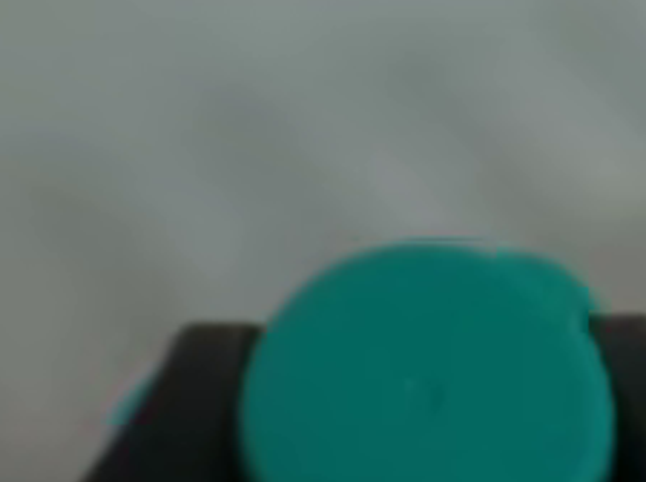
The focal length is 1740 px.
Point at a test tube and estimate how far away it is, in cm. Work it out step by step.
Location: (426, 428)
Opposite edges: (242, 471), (610, 471)
Apparent size = 610 - 242 = 368 px
True size ≈ 1.9 cm
Distance from the camera = focal length × true size / apparent size = 1740 × 1.9 / 368 = 9.0 cm
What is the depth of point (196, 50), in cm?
38.7
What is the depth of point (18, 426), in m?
0.33
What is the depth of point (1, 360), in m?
0.34
